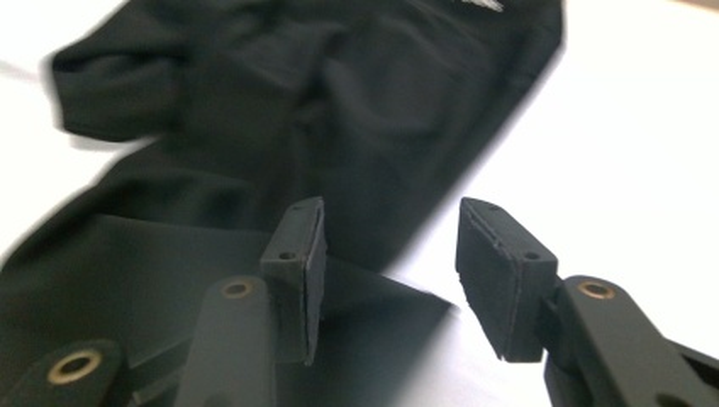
Prompt: Is pixel [284, 239] farther from the camera than the cloth seen at [280, 111], or is it the other way around?
Response: cloth seen at [280, 111]

Prompt: camera distance: pixel [635, 44] less than pixel [306, 122]?
Response: nope

Prompt: 30cm — is pixel [131, 114] closer than that to the camera?
Response: yep

